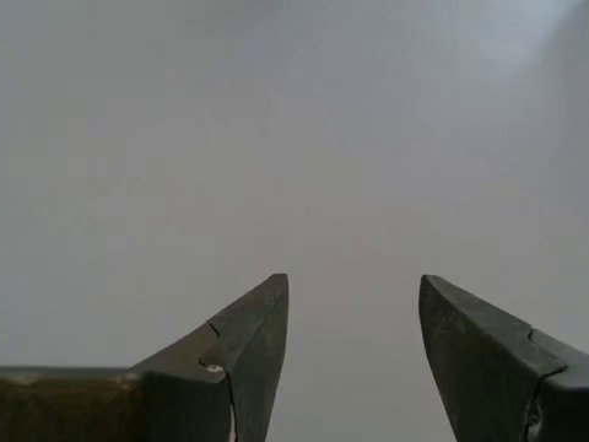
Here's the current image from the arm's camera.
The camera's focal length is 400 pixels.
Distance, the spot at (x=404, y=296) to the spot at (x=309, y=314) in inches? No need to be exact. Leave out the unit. 2
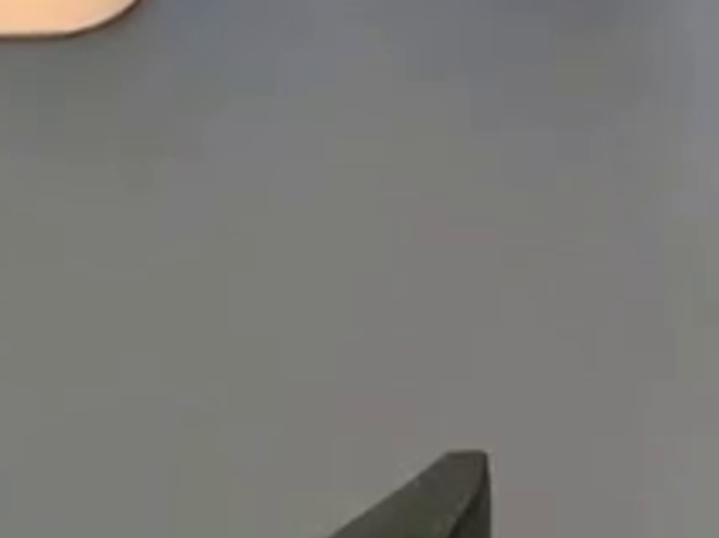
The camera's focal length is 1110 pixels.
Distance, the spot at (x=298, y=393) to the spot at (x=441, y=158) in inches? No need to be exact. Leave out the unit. 3
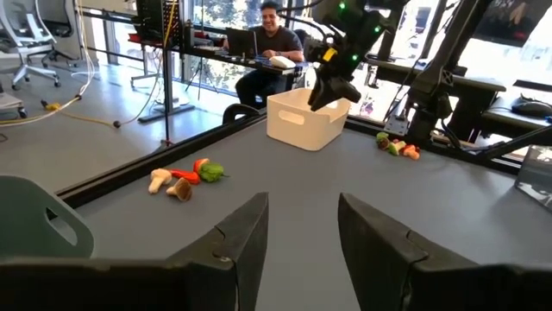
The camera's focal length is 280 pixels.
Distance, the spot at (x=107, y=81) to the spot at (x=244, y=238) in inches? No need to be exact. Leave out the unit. 173
